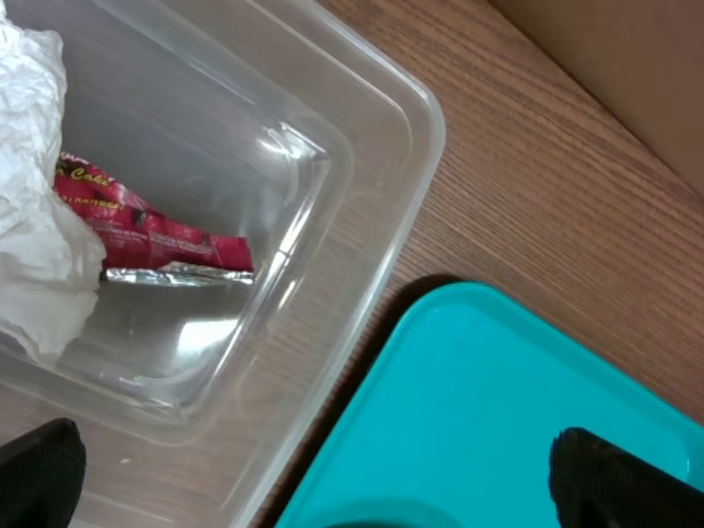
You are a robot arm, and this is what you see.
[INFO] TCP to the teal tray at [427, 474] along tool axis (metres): 0.152
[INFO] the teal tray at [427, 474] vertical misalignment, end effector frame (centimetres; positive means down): +17.9
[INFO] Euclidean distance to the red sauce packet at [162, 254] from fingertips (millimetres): 147
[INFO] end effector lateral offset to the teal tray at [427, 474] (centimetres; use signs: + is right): +6.9
